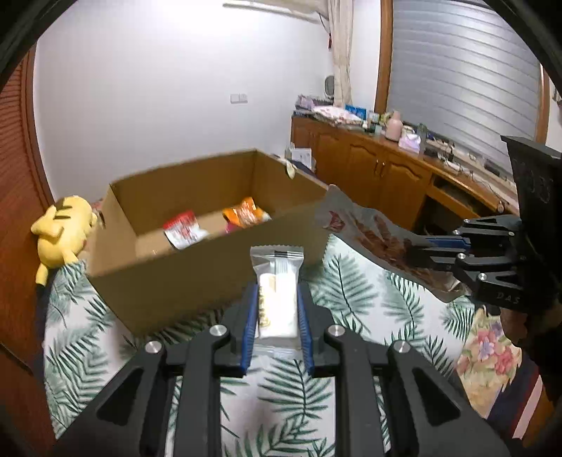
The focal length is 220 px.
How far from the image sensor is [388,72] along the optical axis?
1340mm

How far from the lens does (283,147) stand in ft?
7.46

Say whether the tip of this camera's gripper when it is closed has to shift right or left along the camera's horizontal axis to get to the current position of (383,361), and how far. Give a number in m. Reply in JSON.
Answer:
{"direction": "right", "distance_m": 0.041}

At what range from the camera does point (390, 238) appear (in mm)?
156

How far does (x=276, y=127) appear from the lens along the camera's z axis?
2.09 metres

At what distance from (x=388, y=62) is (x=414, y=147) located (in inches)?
36.06

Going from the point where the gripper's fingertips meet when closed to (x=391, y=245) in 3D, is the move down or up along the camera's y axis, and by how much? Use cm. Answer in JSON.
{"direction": "up", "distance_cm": 2.5}

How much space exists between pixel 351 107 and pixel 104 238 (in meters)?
2.13

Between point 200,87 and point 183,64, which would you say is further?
point 200,87

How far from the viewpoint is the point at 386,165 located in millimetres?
1329

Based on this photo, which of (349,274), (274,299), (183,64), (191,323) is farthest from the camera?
(183,64)

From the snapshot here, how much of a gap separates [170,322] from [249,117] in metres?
2.07

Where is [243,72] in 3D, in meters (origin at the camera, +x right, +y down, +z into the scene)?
(-0.325, -1.477, 1.558)

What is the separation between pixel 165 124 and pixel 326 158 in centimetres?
147.5

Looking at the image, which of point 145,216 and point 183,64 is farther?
point 183,64

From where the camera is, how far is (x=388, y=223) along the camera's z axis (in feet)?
0.49

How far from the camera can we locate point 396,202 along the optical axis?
53.03 inches

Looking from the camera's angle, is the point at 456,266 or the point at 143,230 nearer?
the point at 456,266

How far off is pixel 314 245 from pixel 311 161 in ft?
6.17

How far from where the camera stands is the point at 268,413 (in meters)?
0.17

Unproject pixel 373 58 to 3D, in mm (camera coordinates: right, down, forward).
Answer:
(862, -1599, 1344)

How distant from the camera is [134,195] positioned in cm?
32.8

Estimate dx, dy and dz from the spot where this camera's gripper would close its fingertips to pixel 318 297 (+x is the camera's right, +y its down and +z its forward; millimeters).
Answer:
(56, 56, 163)

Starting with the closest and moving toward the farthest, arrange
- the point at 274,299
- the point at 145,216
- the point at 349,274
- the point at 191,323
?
the point at 274,299, the point at 191,323, the point at 349,274, the point at 145,216

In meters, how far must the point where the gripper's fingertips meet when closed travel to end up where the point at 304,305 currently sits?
0.03

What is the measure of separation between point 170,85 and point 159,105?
0.642 ft

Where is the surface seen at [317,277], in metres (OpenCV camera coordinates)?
(0.058, 0.068, 0.324)
